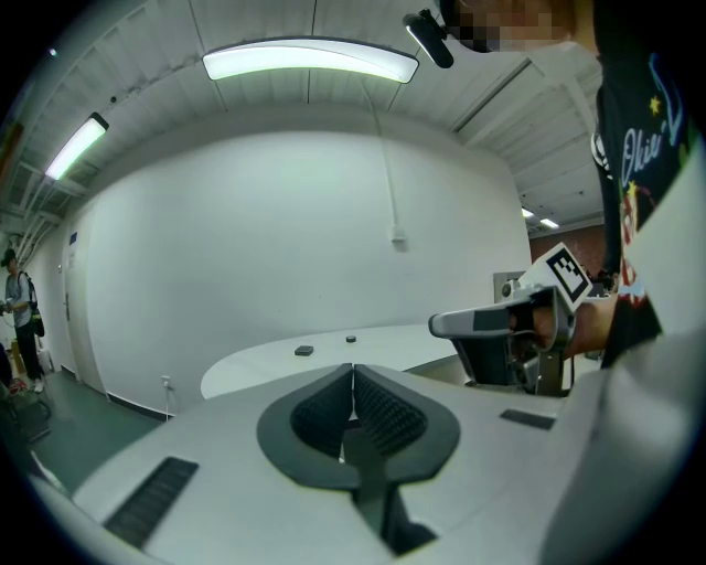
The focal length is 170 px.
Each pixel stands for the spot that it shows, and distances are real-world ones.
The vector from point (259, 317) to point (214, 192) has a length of 34.9in.
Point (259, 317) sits 35.6in from the camera.
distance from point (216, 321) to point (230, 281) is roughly 10.5in
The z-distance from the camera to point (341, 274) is 39.5in.
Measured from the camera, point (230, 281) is 34.3in away.
